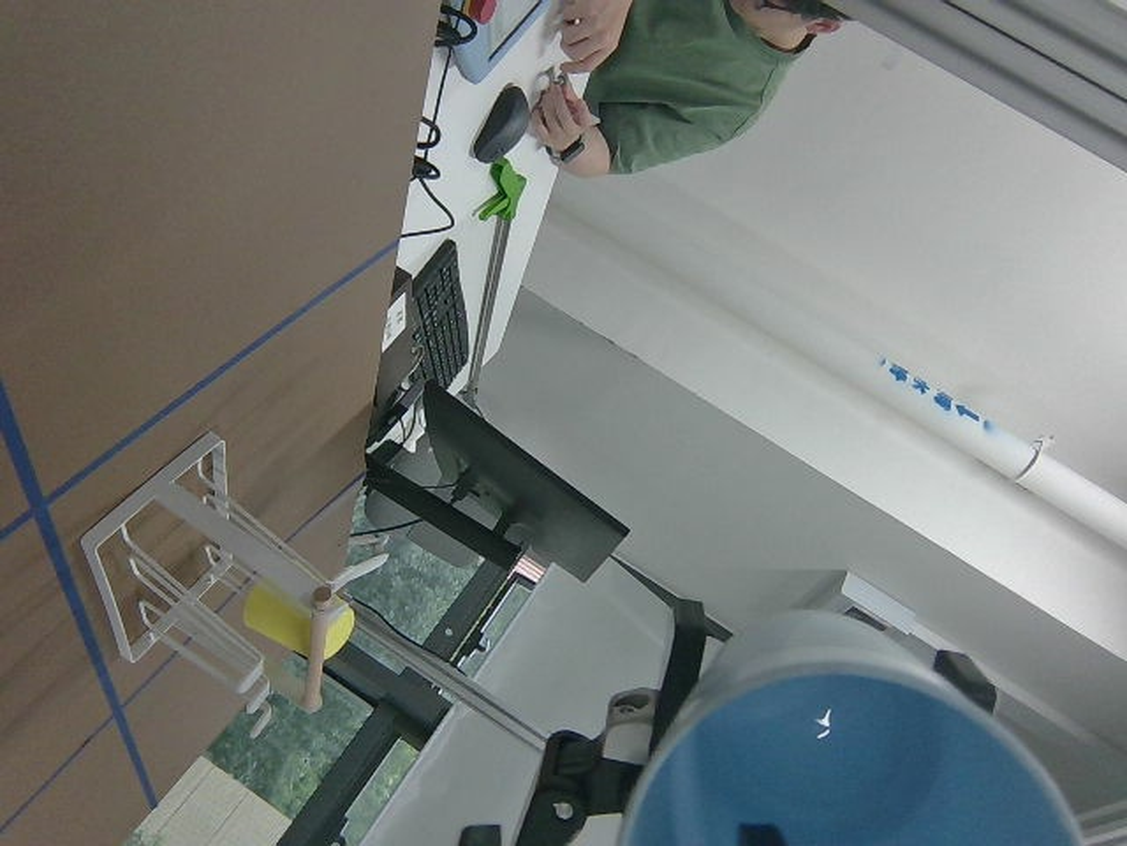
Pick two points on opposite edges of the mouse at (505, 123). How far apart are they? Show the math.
Physical size ≈ 10.5 cm
Opposite edges: (486, 163), (522, 91)
Size in pixels = sqrt((522 - 486)^2 + (163 - 91)^2) = 80 px
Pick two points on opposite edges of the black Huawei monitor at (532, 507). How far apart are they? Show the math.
Physical size ≈ 31.5 cm
Opposite edges: (426, 427), (603, 560)
Size in pixels = sqrt((603 - 426)^2 + (560 - 427)^2) = 221 px
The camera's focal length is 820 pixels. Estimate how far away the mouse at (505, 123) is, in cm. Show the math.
Depth = focal length * physical size / size in pixels = 820 * 10.5 / 80 = 107.6 cm
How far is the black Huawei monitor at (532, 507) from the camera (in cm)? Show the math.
Depth = focal length * physical size / size in pixels = 820 * 31.5 / 221 = 116.9 cm
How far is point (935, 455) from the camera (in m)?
2.515
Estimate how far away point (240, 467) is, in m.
0.769
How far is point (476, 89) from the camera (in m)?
1.004
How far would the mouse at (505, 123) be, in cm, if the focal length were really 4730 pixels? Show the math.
Depth = focal length * physical size / size in pixels = 4730 * 10.5 / 80 = 620.8 cm
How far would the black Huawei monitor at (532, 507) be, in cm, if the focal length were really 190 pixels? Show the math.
Depth = focal length * physical size / size in pixels = 190 * 31.5 / 221 = 27.1 cm
